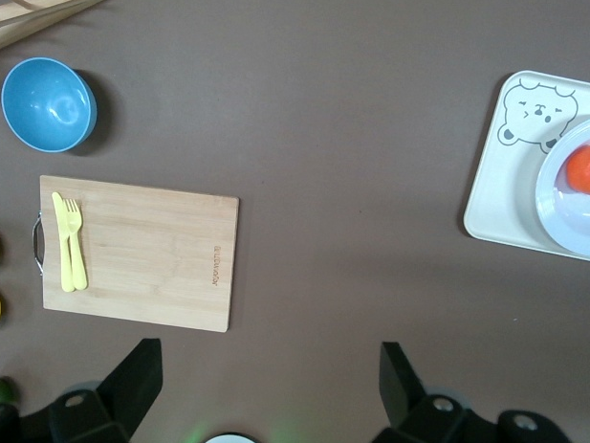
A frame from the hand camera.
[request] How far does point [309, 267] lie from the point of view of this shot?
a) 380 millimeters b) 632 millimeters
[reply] b) 632 millimeters
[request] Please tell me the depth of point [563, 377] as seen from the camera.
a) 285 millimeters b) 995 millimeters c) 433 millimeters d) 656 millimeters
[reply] d) 656 millimeters
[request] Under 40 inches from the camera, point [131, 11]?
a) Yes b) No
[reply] a) Yes
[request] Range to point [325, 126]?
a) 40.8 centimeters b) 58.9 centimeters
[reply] b) 58.9 centimeters
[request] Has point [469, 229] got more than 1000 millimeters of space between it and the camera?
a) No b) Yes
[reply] a) No
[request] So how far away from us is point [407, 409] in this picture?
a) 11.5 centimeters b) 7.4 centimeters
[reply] a) 11.5 centimeters
